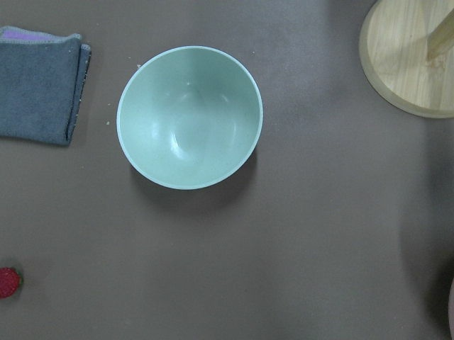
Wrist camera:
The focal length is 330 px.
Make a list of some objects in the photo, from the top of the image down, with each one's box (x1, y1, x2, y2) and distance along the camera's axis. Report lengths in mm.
wooden stand: [360, 0, 454, 118], 327 mm
blue folded cloth: [0, 26, 91, 145], 372 mm
light green bowl: [117, 46, 263, 189], 348 mm
red strawberry: [0, 268, 22, 299], 332 mm

